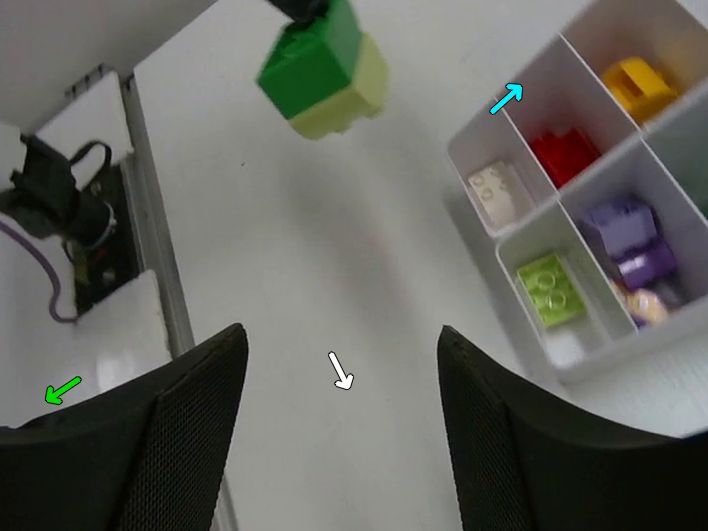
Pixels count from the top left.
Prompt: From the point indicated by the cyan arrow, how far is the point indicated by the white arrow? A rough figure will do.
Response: 269 mm

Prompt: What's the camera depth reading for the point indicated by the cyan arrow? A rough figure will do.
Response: 340 mm

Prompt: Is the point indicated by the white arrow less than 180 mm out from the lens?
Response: no

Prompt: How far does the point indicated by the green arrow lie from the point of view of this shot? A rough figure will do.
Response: 558 mm

